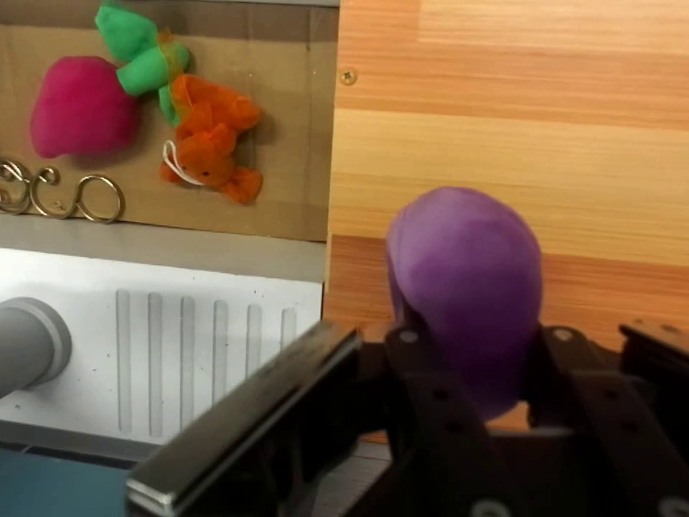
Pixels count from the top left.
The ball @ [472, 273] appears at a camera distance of 13.0 centimeters.
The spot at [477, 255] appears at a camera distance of 13.1 centimeters.
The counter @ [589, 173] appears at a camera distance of 23.7 centimeters.
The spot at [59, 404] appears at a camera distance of 31.1 centimeters.
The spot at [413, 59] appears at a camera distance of 24.1 centimeters.
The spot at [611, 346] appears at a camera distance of 25.2 centimeters.
